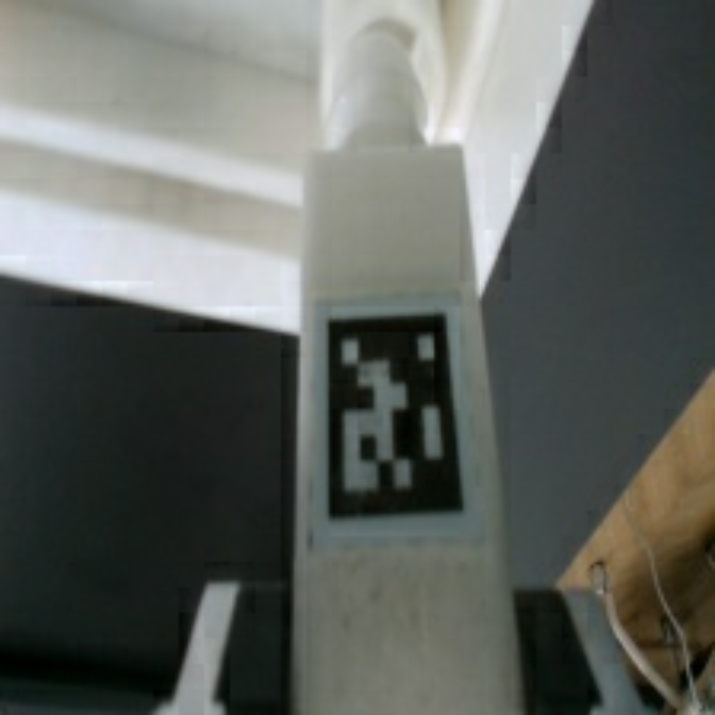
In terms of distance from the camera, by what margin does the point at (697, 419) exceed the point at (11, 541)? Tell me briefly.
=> The point at (697, 419) sits 141.5 cm further back.
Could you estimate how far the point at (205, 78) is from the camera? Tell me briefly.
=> 14.8 cm from the camera.
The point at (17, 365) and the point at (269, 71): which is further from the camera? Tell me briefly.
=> The point at (17, 365) sits farther back.
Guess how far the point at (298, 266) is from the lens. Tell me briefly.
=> 16.0 cm or so.
